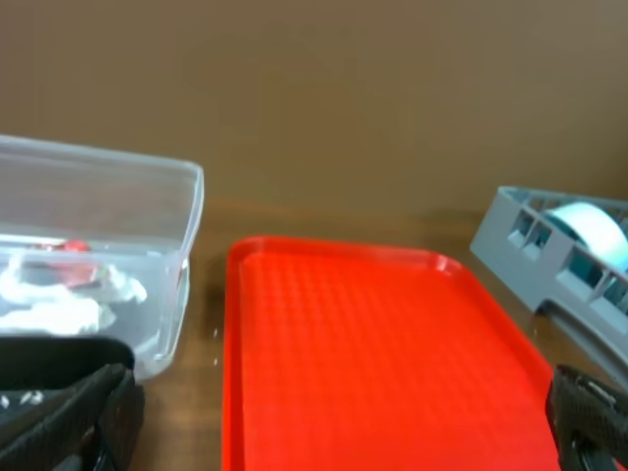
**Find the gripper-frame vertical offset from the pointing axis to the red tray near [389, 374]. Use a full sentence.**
In gripper coordinates, the vertical correction needed to align with the red tray near [389, 374] is 19.5 centimeters down.

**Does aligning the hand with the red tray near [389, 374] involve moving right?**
Yes.

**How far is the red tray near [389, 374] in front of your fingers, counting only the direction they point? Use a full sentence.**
Measured along the approach axis, the fingertips are short of the red tray near [389, 374] by 20.5 centimeters.

